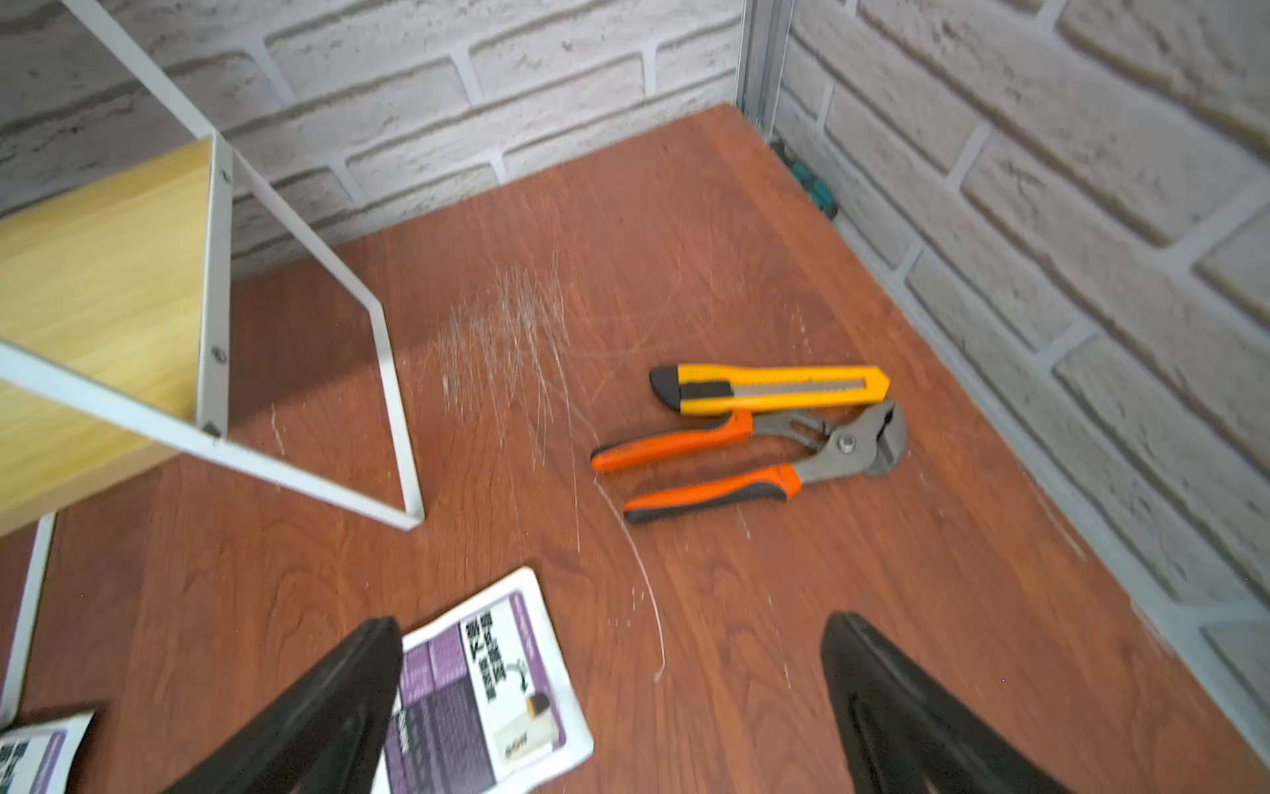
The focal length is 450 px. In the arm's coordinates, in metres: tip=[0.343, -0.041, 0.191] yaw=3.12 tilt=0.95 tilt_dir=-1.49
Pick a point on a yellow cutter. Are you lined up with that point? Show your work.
Yellow cutter: at (703, 390)
Where the gripper would land if lowered vertically: (660, 641)
Error right in the picture ≈ 0.036 m
Error up in the picture ≈ 0.146 m
Picture right, in the arm's axes = (cos(yaw), sin(yaw)) = (cos(3.12), sin(3.12)) = (-1.000, 0.022)
Picture up, in the arm's axes = (-sin(yaw), cos(yaw)) = (-0.022, -1.000)
Move = error right × picture right + error up × picture up = 0.036 × (-1.000, 0.022) + 0.146 × (-0.022, -1.000) = (-0.039, -0.145) m
Goal = tip + move = (0.343, -0.041) + (-0.039, -0.145) = (0.304, -0.186) m
Length of the move = √((-0.039)² + (-0.145)²) = 0.150 m
Lined up (within 0.02 m)? 0.150 ≥ 0.02, so no
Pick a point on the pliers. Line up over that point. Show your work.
Pliers: at (857, 448)
Where the gripper would land if lowered vertically: (660, 641)
Error right in the picture ≈ 0.133 m
Error up in the picture ≈ 0.105 m
Picture right, in the arm's axes = (cos(yaw), sin(yaw)) = (cos(3.12), sin(3.12)) = (-1.000, 0.022)
Picture up, in the arm's axes = (-sin(yaw), cos(yaw)) = (-0.022, -1.000)
Move = error right × picture right + error up × picture up = 0.133 × (-1.000, 0.022) + 0.105 × (-0.022, -1.000) = (-0.135, -0.102) m
Goal = tip + move = (0.343, -0.041) + (-0.135, -0.102) = (0.208, -0.143) m
Length of the move = √((-0.135)² + (-0.102)²) = 0.169 m
Already lined up (within 0.02 m)? 0.169 ≥ 0.02, so no
